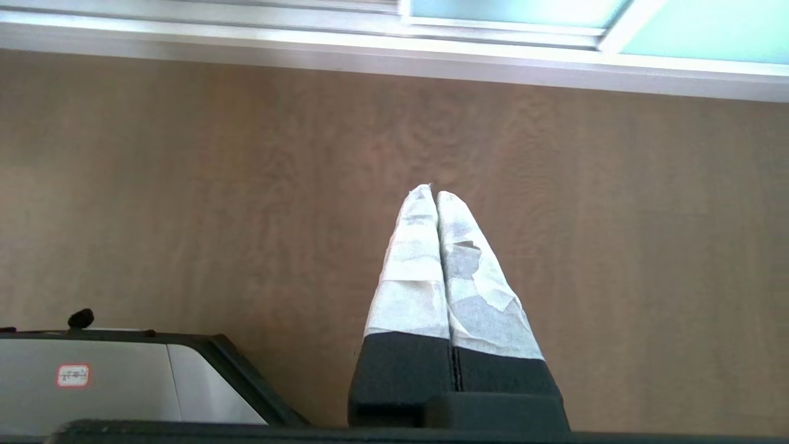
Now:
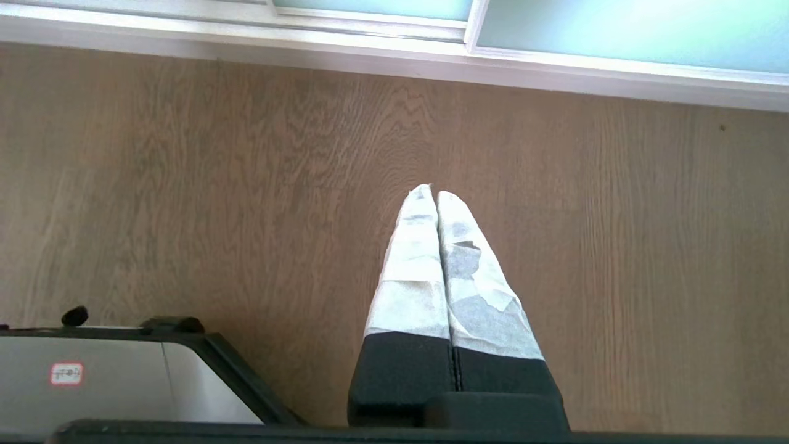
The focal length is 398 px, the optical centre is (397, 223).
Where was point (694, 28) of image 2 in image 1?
out of view
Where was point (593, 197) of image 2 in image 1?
[722, 202]
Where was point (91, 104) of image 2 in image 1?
[213, 117]
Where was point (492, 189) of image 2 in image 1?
[621, 195]
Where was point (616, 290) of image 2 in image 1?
[752, 294]
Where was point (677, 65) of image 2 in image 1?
out of view
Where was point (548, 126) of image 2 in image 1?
[673, 131]
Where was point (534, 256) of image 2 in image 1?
[667, 261]
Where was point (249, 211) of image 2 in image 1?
[381, 222]
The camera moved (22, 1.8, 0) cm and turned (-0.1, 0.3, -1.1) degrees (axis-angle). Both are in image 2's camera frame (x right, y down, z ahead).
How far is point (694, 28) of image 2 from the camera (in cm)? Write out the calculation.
Same point in image 1: out of view, so can't triangulate
Estimated depth ≈ 54.3 cm
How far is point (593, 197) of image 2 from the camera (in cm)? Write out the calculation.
Same point in image 1: (722, 202)
Lens distortion: small
With the camera's turn undone = (722, 202) rotated by (0.1, -0.3, 1.1) degrees = (719, 208)
Parallax in x = 719 - 593 = 126 px
Pixels from centre = 719 - 397 = 322 px
Depth = (focal length * move right - pixels from centre * move ahead) / parallax = (398 * 22 - 322 * 0) / 126 = (8756 - 0) / 126 = 8756 / 126 = 69.5 cm
